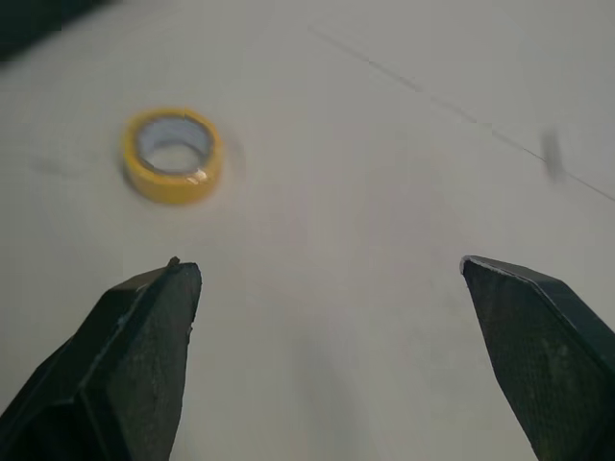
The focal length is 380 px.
Q: Give me the depth of point (339, 32). (Unit: cm)
A: 26.8 cm
Q: Give me the depth of point (541, 430). (Unit: cm)
A: 6.8 cm
Q: Give me the depth of point (157, 381). (Unit: cm)
A: 6.8 cm
Q: Give me the depth of point (279, 193). (Unit: cm)
A: 19.2 cm
Q: Give me the depth of point (524, 277). (Unit: cm)
A: 7.4 cm
Q: Give me the depth of point (515, 357). (Unit: cm)
A: 7.7 cm
Q: Depth of point (185, 109) from the viewer (cm)?
A: 18.8 cm
